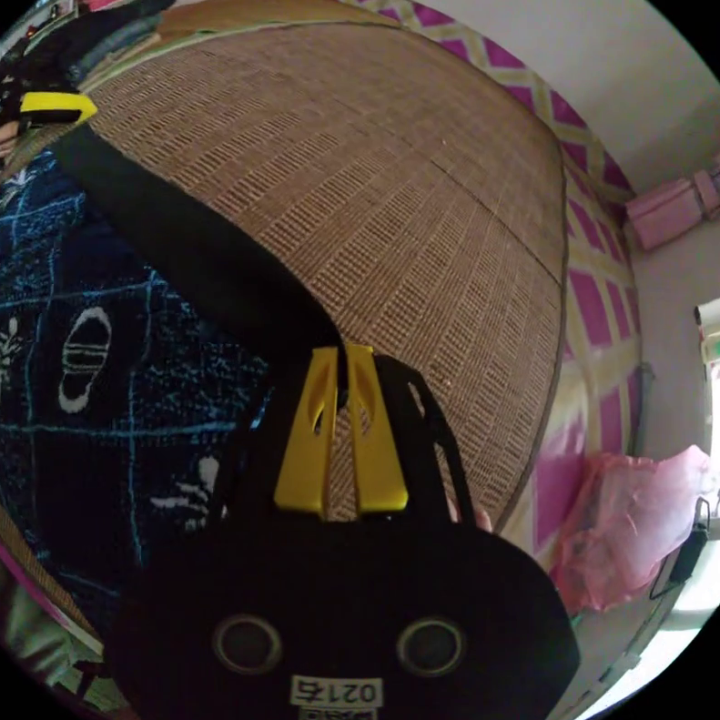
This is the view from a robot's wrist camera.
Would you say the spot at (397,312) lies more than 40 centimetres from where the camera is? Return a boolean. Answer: false
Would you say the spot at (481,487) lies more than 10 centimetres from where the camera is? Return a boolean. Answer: true
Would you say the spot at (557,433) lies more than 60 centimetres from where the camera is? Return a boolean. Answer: false
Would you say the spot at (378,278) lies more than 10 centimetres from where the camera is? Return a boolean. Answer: true
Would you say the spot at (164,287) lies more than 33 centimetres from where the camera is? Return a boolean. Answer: false
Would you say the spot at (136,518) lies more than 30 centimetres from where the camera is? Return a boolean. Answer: false
